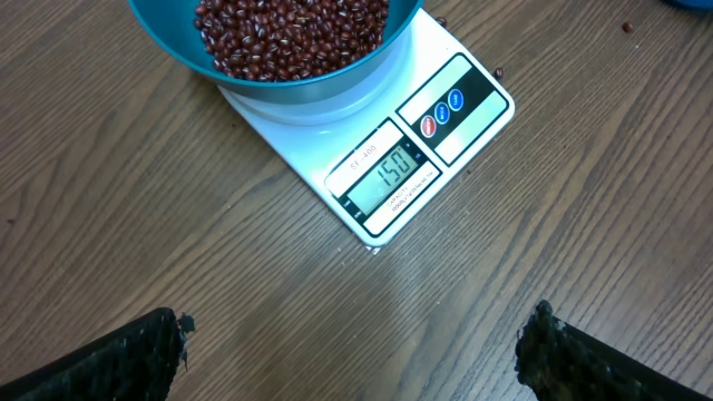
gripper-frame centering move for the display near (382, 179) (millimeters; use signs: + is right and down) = (18, 26)
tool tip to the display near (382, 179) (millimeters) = 166
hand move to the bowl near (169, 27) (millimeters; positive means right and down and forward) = (-106, -71, 154)
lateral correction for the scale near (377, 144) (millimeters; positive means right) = 14
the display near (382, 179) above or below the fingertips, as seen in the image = above
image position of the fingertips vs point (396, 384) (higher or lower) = higher
